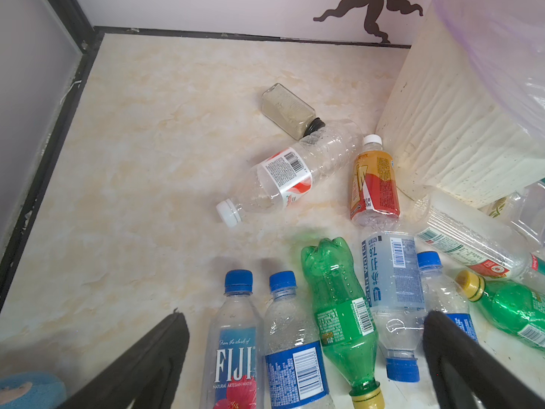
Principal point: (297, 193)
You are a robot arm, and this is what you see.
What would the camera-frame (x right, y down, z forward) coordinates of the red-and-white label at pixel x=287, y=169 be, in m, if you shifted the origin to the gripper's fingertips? (-0.018, -0.072, 0.220)
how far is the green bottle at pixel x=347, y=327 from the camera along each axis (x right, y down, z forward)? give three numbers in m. (0.045, 0.129, 0.246)
